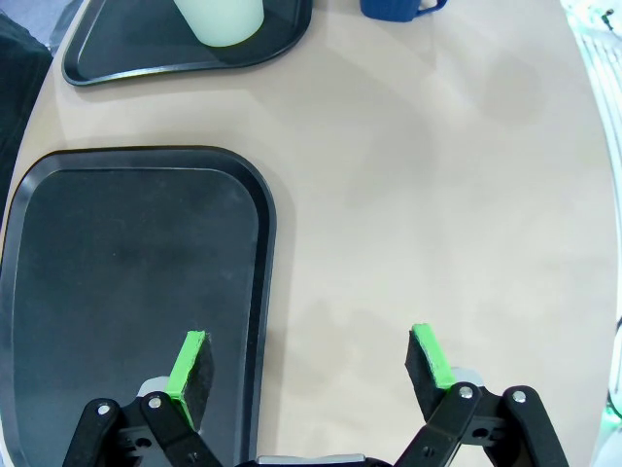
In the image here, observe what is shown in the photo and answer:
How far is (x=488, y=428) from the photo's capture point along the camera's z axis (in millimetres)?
84

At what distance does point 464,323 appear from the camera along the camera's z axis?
0.23 meters

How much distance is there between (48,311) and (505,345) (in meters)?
0.37

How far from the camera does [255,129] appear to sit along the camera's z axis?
262 millimetres

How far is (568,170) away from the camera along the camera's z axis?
0.24 m

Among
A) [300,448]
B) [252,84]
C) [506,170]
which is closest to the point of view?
[300,448]

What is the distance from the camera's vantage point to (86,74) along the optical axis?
282 mm

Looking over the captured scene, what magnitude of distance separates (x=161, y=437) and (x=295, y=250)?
17.7 centimetres

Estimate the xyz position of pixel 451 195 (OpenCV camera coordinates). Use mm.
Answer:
(104, -33, 246)

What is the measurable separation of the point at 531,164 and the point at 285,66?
0.22m

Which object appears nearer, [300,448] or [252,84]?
[300,448]

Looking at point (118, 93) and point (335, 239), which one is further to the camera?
point (118, 93)

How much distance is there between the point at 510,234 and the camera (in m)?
0.24

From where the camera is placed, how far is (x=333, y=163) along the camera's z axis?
25.4 cm

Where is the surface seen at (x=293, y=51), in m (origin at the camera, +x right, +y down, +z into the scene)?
(-0.015, -0.161, 0.273)

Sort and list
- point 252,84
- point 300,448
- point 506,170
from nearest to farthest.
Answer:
point 300,448, point 506,170, point 252,84

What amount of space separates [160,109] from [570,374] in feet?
1.35

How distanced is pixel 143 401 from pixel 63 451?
0.870 ft

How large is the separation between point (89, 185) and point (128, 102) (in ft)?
0.27

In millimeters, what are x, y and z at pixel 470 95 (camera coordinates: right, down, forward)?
(135, -121, 259)

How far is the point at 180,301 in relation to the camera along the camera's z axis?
240 millimetres

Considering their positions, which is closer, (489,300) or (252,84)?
(489,300)

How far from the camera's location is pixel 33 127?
0.916 feet
